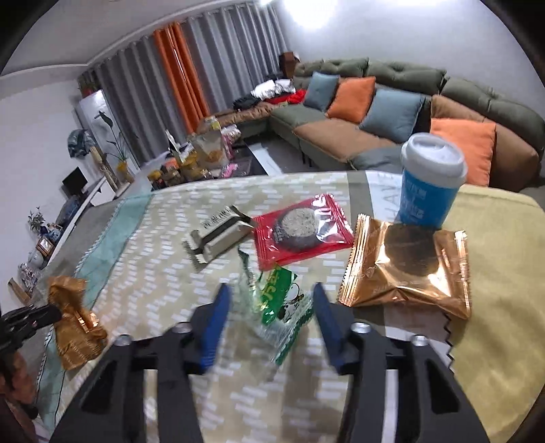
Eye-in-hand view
Please check if the red biscuit packet at x=311, y=228's width goes beyond 10 cm.
A. Yes
B. No
B
Camera distance of the gold biscuit packet at x=396, y=262?
A. 8.1 cm
B. 18.7 cm
C. 12.3 cm
C
how far away is the white lid from the camera in this shot
A. 9.5 cm
B. 39.5 cm
C. 19.4 cm
A
